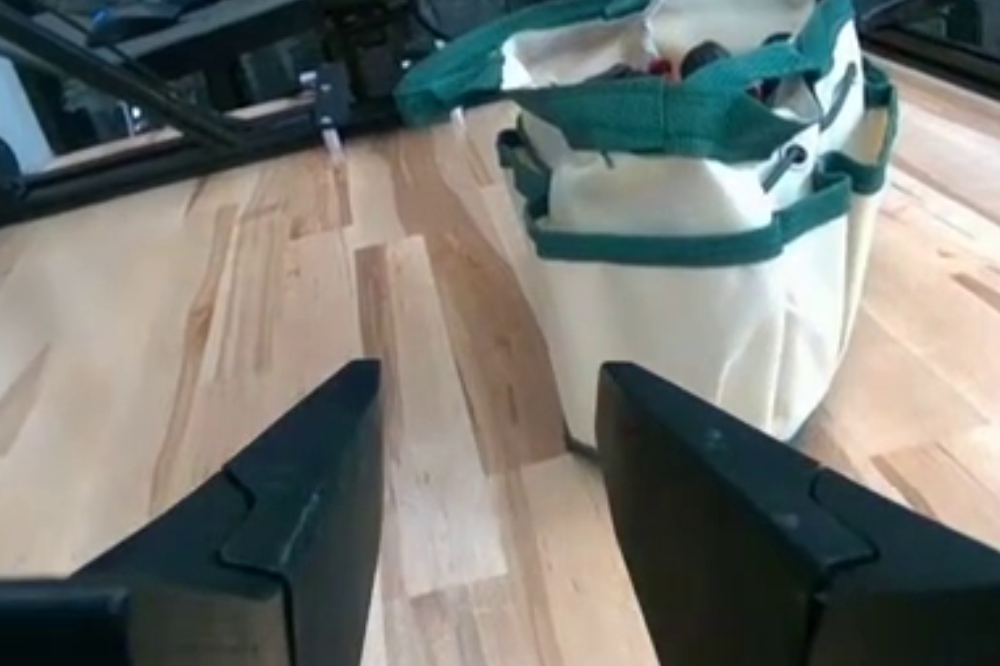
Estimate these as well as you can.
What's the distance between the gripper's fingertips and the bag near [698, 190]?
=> 131 millimetres
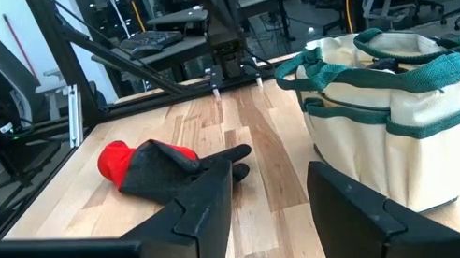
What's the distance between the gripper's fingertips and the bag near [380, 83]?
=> 155 millimetres
